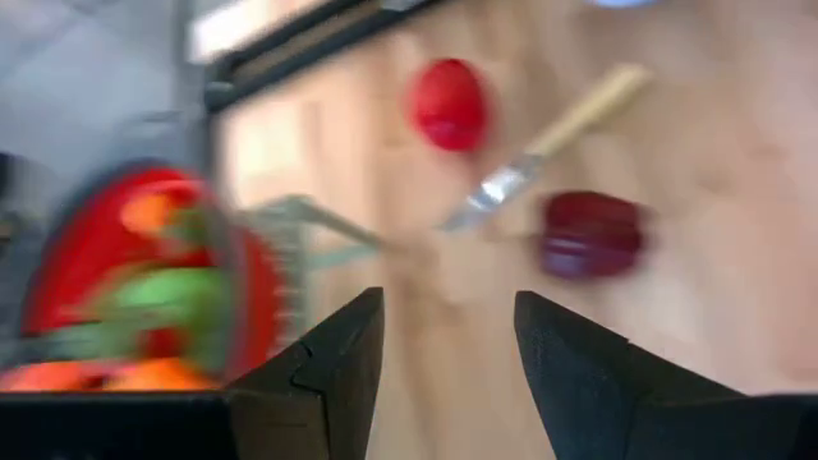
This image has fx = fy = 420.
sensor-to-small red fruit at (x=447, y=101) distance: 345 mm
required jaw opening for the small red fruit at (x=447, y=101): 64 mm
